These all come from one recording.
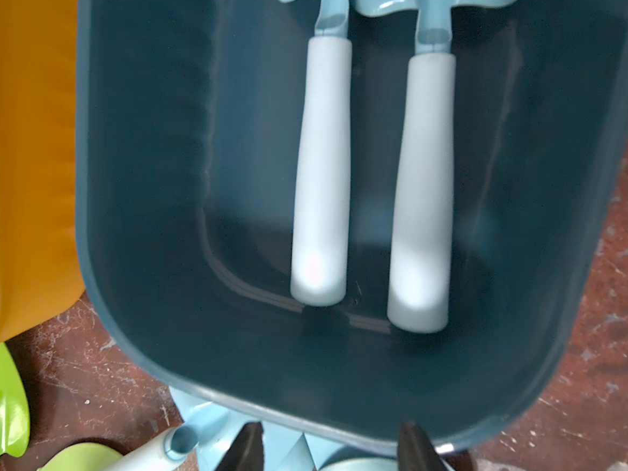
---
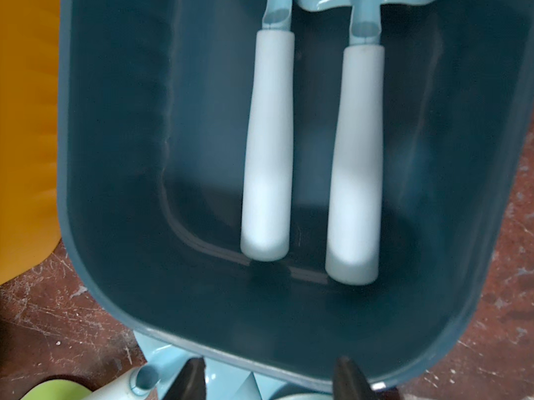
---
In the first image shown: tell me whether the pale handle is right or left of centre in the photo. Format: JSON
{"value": "right"}
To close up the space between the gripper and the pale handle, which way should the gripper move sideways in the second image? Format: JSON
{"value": "right"}
